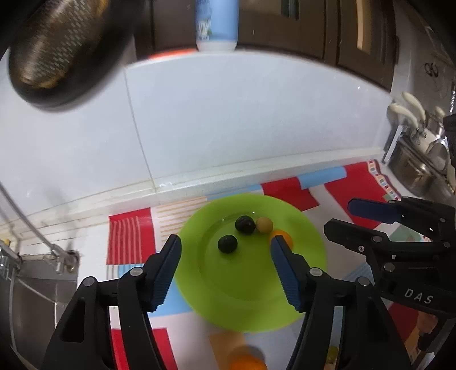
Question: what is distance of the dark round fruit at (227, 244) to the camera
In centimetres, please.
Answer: In this image, the depth of the dark round fruit at (227, 244) is roughly 23.1 cm.

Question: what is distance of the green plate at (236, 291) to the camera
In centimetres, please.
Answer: In this image, the depth of the green plate at (236, 291) is roughly 20.1 cm.

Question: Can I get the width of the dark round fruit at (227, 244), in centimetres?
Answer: The dark round fruit at (227, 244) has a width of 2.7 cm.

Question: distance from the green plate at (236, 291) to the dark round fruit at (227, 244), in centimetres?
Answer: Measured point to point, the green plate at (236, 291) and the dark round fruit at (227, 244) are 6.5 cm apart.

